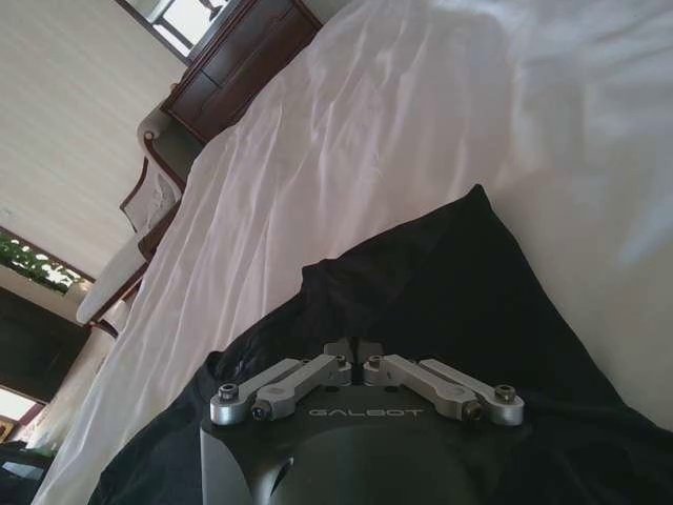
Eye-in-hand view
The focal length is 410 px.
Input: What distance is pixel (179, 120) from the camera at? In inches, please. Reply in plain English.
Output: I'd estimate 108.1in.
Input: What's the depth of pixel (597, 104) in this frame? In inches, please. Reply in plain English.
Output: Roughly 10.6in from the viewpoint.
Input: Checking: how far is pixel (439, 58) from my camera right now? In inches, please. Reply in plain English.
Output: Pixel (439, 58) sits about 19.0in away.
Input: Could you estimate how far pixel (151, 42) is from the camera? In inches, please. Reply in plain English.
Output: Around 112.7in.
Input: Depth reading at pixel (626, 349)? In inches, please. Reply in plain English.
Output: I'd say 6.8in.
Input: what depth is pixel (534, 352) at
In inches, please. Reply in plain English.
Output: 7.8in or so.
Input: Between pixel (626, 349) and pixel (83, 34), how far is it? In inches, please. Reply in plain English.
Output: 140.5in or so.
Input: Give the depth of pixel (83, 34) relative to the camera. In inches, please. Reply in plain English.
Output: Approximately 110.2in.
